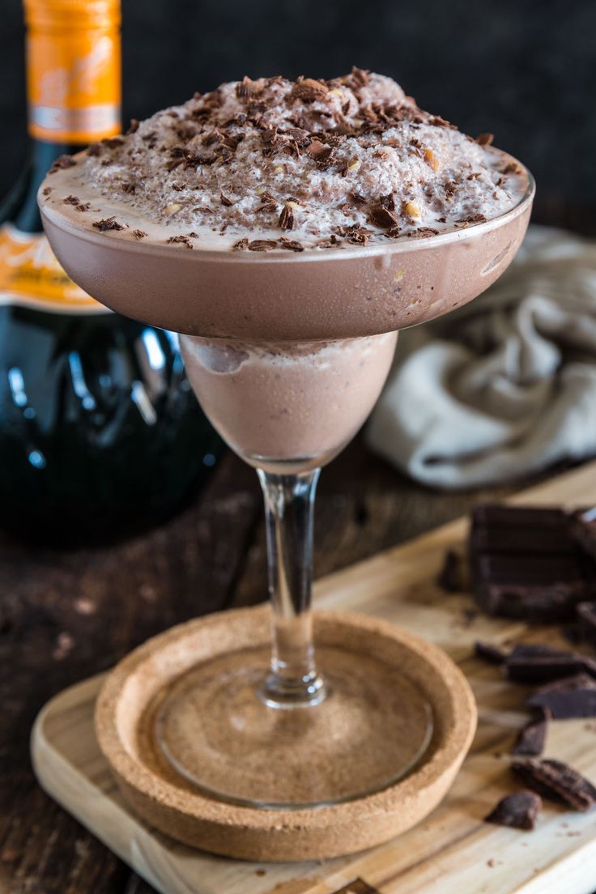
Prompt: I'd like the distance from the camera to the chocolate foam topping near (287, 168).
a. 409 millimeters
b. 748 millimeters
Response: a

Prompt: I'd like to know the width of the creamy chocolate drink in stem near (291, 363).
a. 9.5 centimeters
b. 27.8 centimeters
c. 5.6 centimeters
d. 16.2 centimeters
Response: a

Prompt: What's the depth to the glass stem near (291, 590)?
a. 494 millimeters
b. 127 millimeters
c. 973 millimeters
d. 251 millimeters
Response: a

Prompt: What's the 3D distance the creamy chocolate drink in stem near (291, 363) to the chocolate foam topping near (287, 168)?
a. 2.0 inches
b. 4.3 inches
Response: a

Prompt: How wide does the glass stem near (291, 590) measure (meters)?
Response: 0.011 meters

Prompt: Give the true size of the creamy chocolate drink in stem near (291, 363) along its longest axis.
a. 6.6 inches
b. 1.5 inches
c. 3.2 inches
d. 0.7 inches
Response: a

